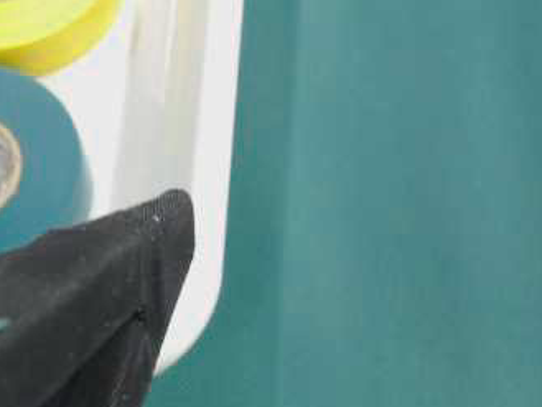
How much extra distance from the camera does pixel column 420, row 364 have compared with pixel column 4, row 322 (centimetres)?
19.4 centimetres
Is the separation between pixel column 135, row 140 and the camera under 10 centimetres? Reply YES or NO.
NO
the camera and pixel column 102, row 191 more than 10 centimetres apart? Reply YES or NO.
YES
